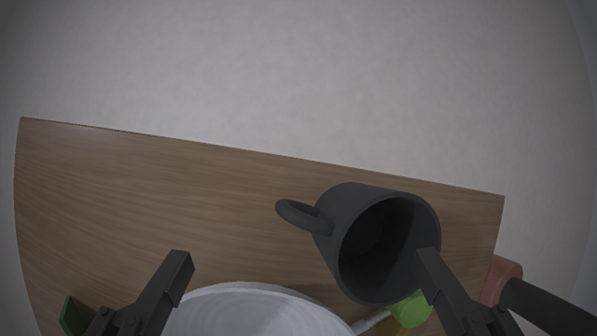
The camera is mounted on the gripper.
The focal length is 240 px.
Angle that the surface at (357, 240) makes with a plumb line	90°
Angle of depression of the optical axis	84°
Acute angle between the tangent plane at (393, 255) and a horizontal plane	90°
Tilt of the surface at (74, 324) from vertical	43°
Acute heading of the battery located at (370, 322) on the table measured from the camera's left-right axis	29°
